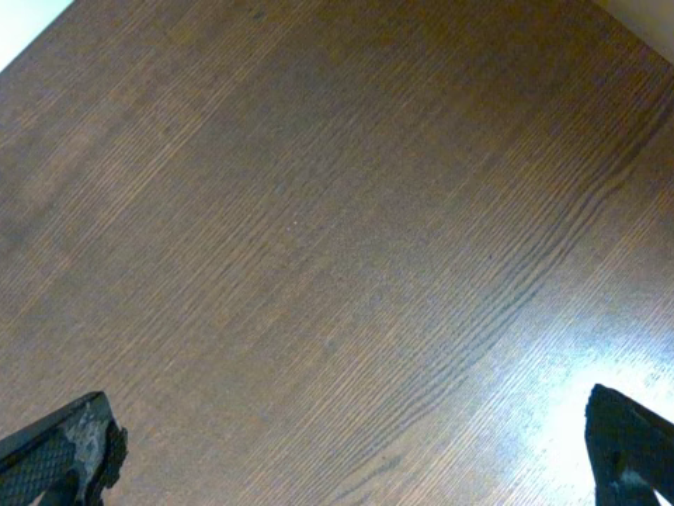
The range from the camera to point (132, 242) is 34cm.
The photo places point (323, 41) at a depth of 36cm.
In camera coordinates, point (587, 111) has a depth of 36cm.
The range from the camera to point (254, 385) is 33cm.
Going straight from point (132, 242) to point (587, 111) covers 37cm.
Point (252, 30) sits 36cm from the camera.
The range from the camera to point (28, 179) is 34cm.
